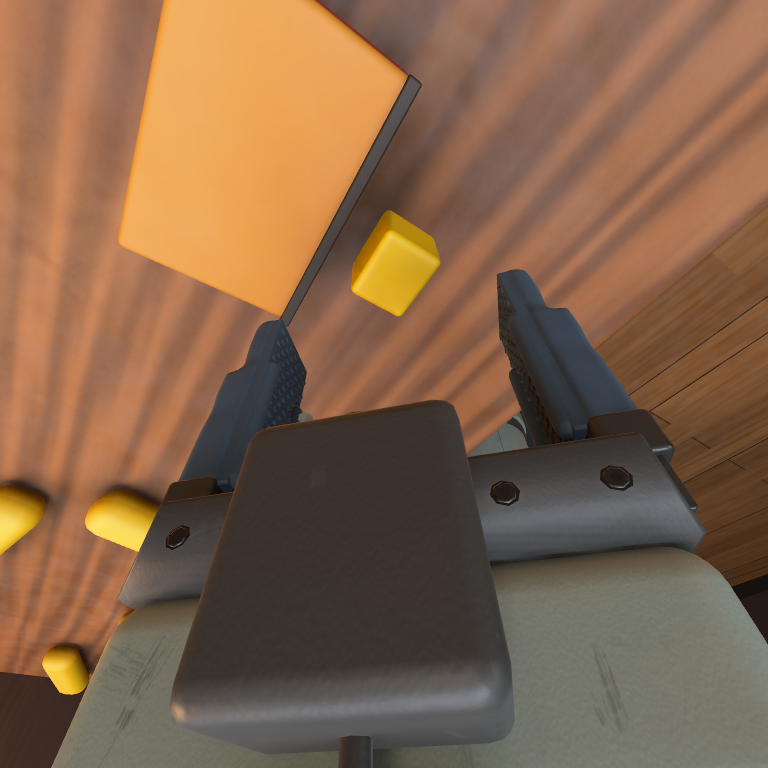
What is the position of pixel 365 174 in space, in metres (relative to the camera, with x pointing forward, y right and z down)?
(0.176, -0.008, -0.092)

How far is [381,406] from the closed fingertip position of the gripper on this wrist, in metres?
0.195

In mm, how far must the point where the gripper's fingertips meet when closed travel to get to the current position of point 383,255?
42

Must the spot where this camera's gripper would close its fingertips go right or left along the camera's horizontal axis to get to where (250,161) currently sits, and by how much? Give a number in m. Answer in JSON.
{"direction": "left", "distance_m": 0.061}

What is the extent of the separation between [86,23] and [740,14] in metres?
0.301

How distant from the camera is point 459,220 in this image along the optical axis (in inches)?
9.56

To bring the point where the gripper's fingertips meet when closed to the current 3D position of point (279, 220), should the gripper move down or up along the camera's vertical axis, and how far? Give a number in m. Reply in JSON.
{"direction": "up", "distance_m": 0.055}

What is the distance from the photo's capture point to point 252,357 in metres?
0.136

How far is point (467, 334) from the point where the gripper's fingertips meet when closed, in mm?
154

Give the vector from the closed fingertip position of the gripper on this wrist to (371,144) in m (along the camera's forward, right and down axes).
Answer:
(0.014, -0.009, -0.080)

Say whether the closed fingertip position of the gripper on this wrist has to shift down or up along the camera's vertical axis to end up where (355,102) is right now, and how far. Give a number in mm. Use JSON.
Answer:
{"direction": "up", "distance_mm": 91}

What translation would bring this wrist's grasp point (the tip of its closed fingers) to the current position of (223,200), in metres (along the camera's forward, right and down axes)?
(0.025, -0.077, -0.061)

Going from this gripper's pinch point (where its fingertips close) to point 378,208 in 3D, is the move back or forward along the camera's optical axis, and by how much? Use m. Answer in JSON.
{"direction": "forward", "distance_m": 0.081}

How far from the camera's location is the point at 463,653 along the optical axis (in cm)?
3.3

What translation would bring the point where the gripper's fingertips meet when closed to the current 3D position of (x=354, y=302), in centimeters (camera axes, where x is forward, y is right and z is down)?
(12.3, -2.4, -3.5)

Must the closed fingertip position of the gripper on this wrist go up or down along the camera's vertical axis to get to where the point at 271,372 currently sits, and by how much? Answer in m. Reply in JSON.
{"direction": "down", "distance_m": 0.019}

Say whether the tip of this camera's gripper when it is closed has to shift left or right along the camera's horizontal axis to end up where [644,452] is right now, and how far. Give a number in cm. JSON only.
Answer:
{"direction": "right", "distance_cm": 4.0}

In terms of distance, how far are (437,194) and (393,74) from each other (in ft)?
0.274

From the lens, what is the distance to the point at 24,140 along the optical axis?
0.213 meters

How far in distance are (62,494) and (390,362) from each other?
1.299ft
